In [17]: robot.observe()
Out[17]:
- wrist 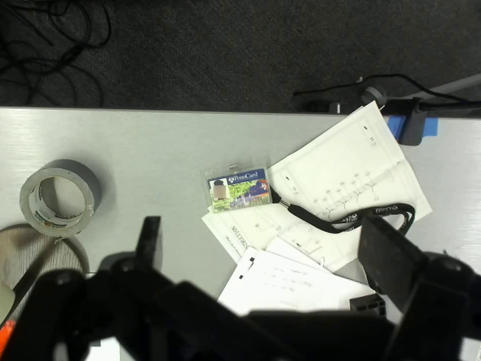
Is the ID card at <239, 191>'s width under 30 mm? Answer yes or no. No.
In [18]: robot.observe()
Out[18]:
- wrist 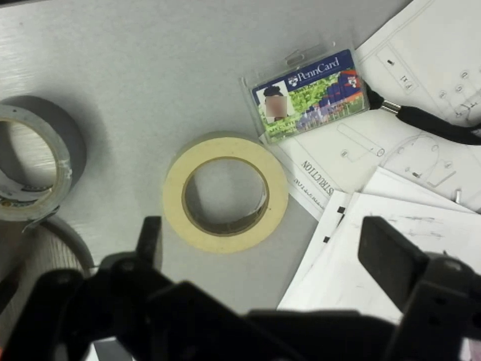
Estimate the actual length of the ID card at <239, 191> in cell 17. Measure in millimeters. It's 88 mm long.
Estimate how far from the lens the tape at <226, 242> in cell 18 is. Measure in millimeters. I'd estimate 364 mm.
